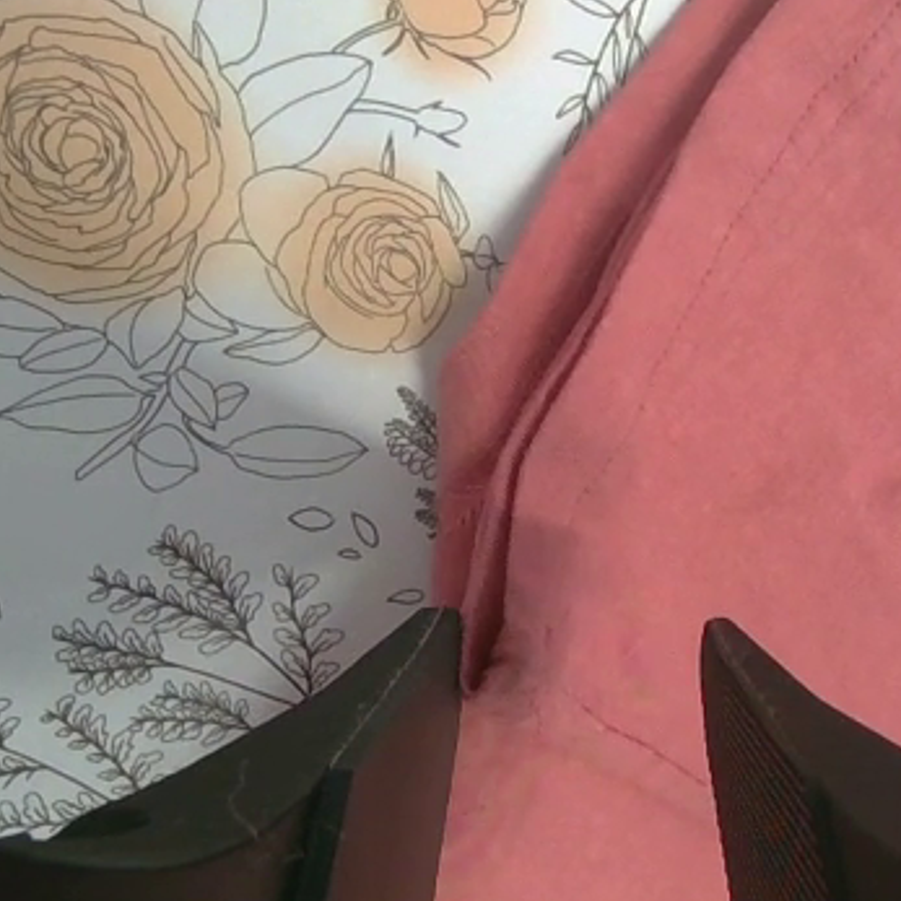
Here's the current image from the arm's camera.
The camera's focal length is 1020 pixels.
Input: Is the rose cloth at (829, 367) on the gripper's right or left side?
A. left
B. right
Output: B
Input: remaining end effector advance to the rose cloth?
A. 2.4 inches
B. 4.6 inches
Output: A
